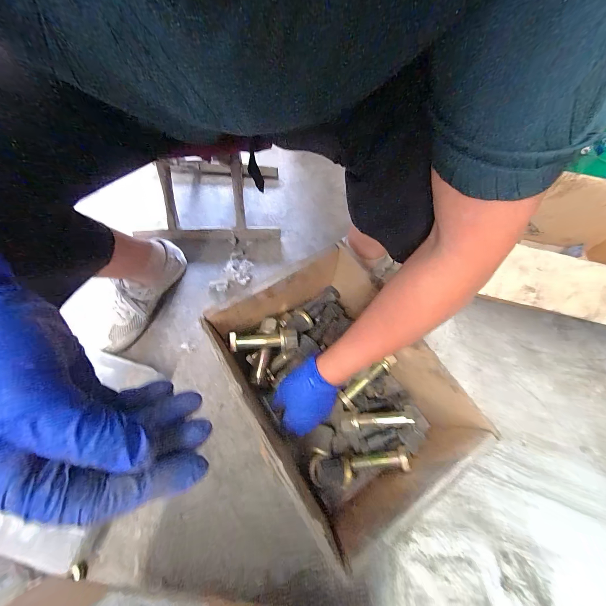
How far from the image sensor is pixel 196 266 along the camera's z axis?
639 millimetres

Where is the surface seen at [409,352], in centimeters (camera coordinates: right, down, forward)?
(17.3, 8.0, 44.6)

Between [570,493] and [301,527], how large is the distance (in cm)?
49.0

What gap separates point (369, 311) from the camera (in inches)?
12.57

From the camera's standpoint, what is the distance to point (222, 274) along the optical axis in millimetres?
632

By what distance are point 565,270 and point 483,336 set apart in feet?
0.669

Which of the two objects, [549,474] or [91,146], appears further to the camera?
[549,474]

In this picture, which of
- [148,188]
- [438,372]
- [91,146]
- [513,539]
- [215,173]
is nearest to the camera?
[91,146]

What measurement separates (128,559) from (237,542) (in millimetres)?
170

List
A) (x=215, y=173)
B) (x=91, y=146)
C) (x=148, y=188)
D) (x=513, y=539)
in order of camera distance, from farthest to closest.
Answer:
(x=215, y=173) → (x=148, y=188) → (x=513, y=539) → (x=91, y=146)

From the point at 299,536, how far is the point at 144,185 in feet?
2.653

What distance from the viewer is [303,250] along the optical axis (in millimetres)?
680

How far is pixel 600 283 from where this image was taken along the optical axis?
45.2 cm

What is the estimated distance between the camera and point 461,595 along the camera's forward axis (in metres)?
0.438

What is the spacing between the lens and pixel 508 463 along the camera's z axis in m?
0.516

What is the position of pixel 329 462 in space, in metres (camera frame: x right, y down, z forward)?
(0.042, 0.256, 0.444)

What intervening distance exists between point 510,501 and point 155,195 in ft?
3.275

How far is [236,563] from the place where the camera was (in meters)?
0.437

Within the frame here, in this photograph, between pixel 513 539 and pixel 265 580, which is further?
pixel 513 539

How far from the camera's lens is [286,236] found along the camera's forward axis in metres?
0.688

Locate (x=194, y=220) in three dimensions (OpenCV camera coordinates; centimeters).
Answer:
(-27.2, -20.9, 69.5)

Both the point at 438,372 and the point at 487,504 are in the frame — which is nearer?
the point at 438,372

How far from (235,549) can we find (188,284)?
49.8 centimetres
